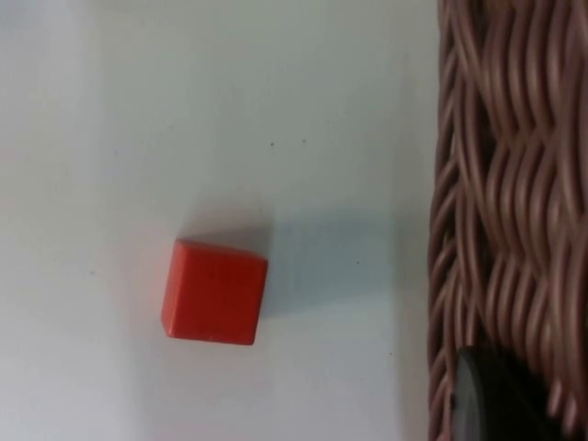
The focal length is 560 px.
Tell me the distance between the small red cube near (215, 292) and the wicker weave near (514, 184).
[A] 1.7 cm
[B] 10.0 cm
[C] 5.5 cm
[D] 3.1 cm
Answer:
B
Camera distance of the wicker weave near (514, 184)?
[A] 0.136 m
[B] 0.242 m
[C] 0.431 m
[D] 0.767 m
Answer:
A
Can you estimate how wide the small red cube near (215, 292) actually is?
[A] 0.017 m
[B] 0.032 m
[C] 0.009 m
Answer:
B
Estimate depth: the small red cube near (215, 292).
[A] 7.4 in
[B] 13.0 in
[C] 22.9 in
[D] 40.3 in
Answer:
A
